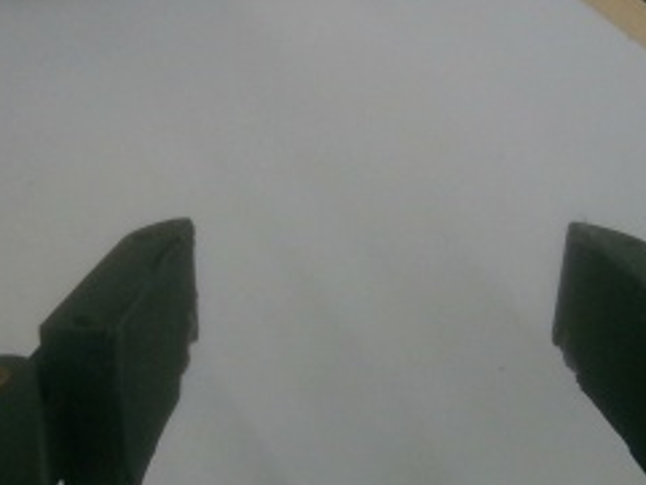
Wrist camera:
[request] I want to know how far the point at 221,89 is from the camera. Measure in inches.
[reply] 11
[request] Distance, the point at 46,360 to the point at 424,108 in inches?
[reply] 10
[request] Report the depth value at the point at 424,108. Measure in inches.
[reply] 12
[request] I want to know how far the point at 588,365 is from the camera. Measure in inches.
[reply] 4
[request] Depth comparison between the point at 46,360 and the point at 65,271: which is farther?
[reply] point at 65,271
